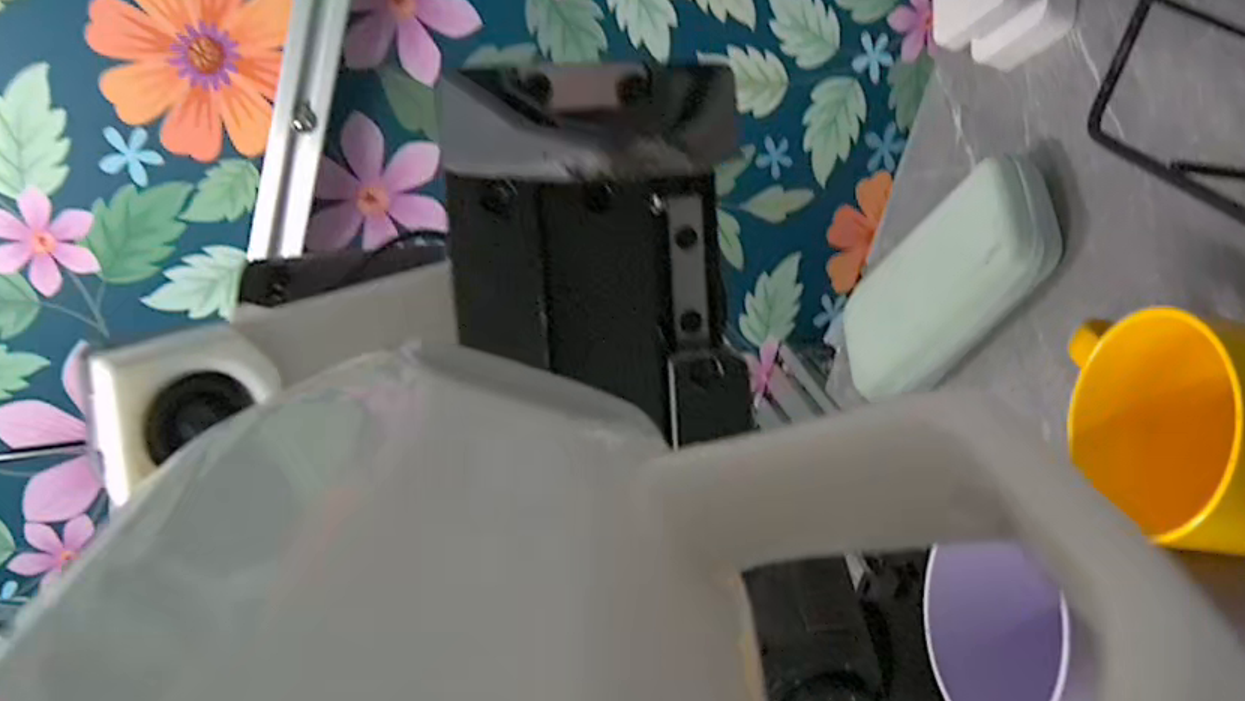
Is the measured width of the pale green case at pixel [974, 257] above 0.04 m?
yes
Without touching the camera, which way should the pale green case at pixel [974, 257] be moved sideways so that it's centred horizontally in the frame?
left
